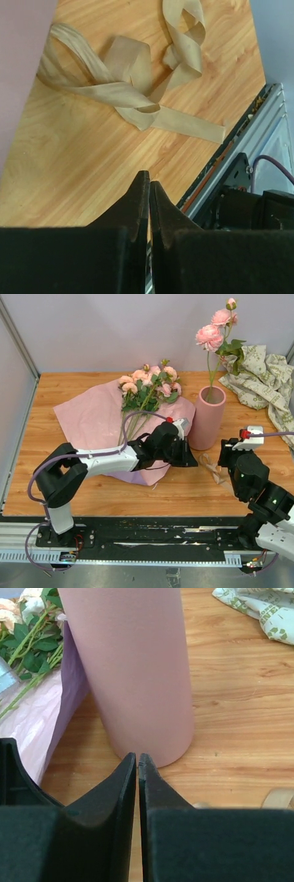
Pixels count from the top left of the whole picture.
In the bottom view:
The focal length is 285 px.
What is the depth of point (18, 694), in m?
0.484
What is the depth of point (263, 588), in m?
0.473
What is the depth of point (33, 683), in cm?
49.7
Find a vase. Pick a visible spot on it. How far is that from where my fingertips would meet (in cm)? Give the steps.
Where the fingertips would meet: at (138, 761), depth ≈ 14.9 cm
Vase: at (130, 659), depth ≈ 24.3 cm
Ahead = object depth - fingertip depth = 24.3 - 14.9 = 9.4 cm
Right of the fingertips ≈ -1.1 cm
Down from the fingertips ≈ -7.5 cm
Total distance = √(ahead² + right² + down²) = √(9.4² + (-1.1)² + (-7.5)²) = 12.1 cm
